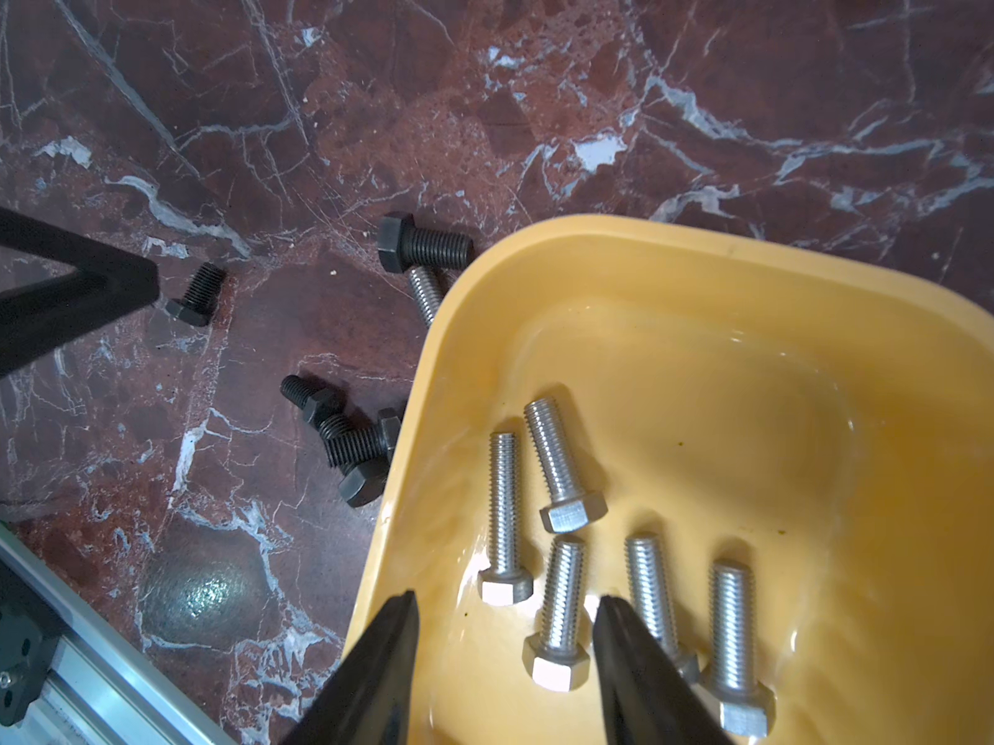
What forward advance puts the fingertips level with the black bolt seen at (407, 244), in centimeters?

Approx. 13.0 cm.

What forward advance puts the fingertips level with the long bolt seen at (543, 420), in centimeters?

Approx. 8.5 cm.

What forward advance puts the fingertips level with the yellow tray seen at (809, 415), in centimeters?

Approx. 7.4 cm.

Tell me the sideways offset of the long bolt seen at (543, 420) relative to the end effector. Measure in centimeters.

Roughly 1.6 cm to the right for the long bolt seen at (543, 420).

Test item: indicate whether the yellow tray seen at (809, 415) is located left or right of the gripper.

I'd say right.

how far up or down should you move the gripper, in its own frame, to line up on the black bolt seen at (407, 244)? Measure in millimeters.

For the arm to point straight at the black bolt seen at (407, 244), its up/down shift in the end effector's frame is 53 mm up.

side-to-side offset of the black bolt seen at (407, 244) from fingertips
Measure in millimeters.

Roughly 44 mm to the left for the black bolt seen at (407, 244).

